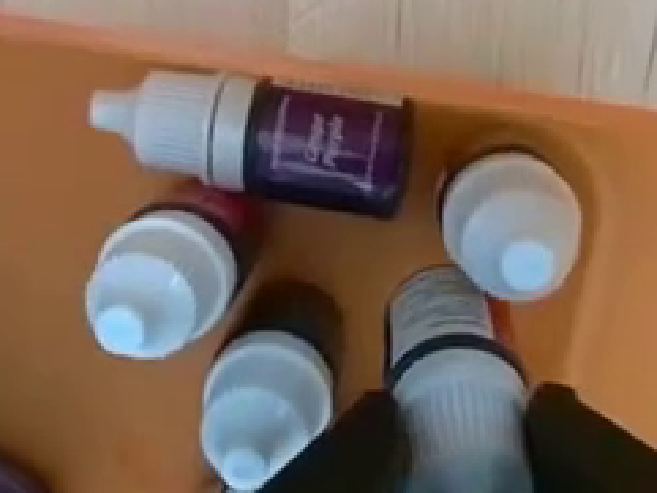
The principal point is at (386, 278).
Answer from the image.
From the gripper camera's point of view, where exactly is the white-capped bottle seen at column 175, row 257? Please answer with x, y, z in centimetres using the axes x right, y up, z backward. -> [-2.5, 0.3, -10.6]
